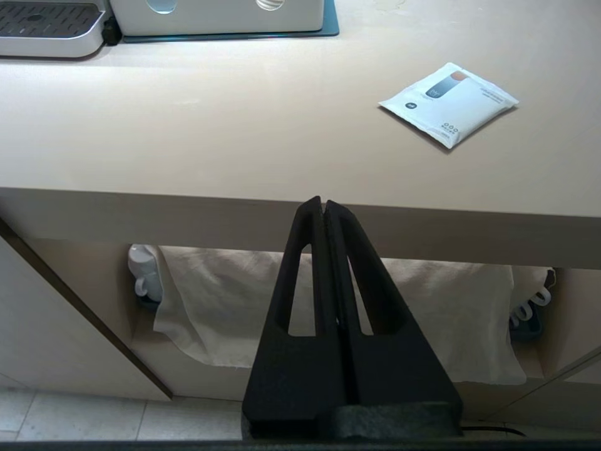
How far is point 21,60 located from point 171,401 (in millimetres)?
922

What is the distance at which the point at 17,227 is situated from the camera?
456mm

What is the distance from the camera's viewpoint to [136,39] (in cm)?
54.5

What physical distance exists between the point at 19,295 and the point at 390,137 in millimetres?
573

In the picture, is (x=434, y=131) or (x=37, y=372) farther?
(x=37, y=372)

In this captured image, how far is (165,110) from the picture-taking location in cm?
45.7

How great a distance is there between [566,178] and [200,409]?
3.414ft

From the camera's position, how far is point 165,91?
18.87 inches

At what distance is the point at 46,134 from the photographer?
432 millimetres

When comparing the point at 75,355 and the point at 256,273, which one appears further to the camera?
the point at 75,355

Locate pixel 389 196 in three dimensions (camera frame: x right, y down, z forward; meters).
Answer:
(0.083, -0.028, 0.381)

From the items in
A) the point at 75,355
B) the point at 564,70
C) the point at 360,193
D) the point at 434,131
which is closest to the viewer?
the point at 360,193

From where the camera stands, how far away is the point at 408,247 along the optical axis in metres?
0.423

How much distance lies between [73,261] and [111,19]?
0.344 meters

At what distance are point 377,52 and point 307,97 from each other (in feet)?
0.432

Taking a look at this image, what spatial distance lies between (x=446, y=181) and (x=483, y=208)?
0.142 ft

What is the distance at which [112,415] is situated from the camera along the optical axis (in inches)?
42.74

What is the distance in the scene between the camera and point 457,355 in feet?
2.485

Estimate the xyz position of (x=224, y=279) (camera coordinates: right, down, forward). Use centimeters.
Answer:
(-14.3, 9.9, 74.6)

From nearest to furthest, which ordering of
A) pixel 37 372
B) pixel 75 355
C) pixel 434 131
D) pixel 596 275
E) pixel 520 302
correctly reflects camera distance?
pixel 434 131, pixel 596 275, pixel 520 302, pixel 75 355, pixel 37 372

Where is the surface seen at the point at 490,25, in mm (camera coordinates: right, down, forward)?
(263, -277, 565)

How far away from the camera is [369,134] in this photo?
0.432 meters

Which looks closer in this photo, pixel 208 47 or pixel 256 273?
pixel 208 47
